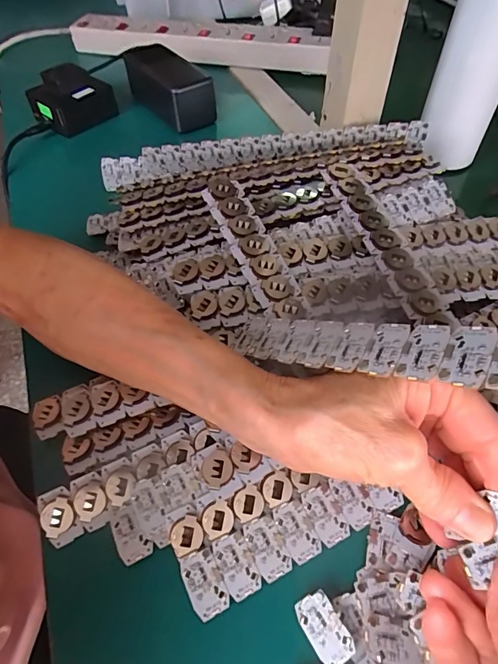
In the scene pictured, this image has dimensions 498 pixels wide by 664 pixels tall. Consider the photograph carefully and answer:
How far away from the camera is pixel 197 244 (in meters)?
0.32

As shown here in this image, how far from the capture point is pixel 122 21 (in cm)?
61.0

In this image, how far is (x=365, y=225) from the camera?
0.31m

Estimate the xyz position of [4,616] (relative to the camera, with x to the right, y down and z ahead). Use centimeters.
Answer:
(-18.3, 21.3, 31.9)

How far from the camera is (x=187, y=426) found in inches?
10.32

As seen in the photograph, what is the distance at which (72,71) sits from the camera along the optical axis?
0.49 meters

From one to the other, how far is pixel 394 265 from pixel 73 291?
20.9 centimetres

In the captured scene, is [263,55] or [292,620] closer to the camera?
[292,620]

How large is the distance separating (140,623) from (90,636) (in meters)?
0.03

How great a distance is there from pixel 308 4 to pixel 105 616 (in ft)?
2.61

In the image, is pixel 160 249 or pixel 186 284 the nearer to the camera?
pixel 186 284

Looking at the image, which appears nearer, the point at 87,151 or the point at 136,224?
the point at 136,224

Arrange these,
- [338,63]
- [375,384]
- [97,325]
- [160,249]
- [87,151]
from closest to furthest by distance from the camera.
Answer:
[375,384] → [97,325] → [160,249] → [338,63] → [87,151]

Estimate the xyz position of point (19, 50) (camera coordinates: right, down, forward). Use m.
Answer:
(-0.340, -0.417, 0.629)

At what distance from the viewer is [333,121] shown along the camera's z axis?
39.7 centimetres

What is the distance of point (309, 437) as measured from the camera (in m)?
0.19

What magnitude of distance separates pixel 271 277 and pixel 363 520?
0.15m

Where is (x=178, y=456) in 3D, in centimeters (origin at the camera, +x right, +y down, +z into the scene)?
(-4.1, 7.3, 25.0)

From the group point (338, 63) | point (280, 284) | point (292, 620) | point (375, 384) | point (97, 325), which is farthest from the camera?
point (338, 63)

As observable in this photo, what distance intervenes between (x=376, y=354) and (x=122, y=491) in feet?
0.53

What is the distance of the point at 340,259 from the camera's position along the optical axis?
298 mm

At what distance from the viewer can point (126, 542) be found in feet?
0.76
